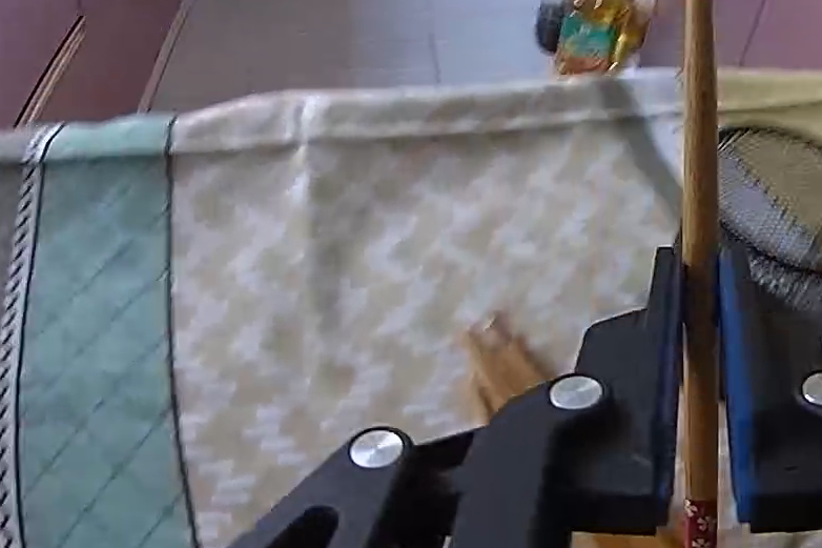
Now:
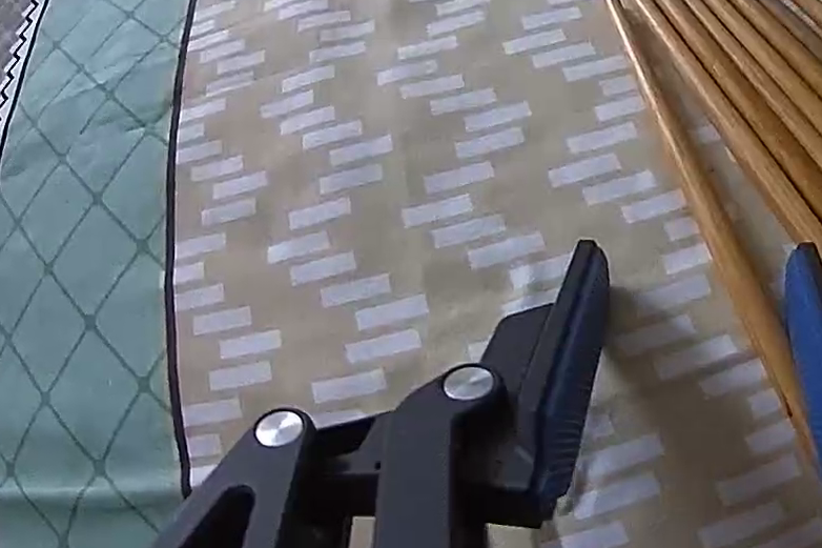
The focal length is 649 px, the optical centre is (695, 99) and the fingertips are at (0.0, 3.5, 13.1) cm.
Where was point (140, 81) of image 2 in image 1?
[139, 381]
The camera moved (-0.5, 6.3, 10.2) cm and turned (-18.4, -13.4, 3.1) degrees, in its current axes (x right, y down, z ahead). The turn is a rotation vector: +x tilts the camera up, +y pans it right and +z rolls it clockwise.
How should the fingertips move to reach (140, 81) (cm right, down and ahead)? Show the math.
Same point in image 1: (139, 381)
Lens distortion: too large to triangulate
Depth: about 13.9 cm
Right of the camera: about -16.5 cm
Down from the camera: about -0.5 cm
Offset = (right, down, depth) - fingertips = (-16.5, -0.5, 13.9) - (0.0, 3.5, 13.1) = (-16.5, -4.0, 0.8) cm
Between the fingers? no
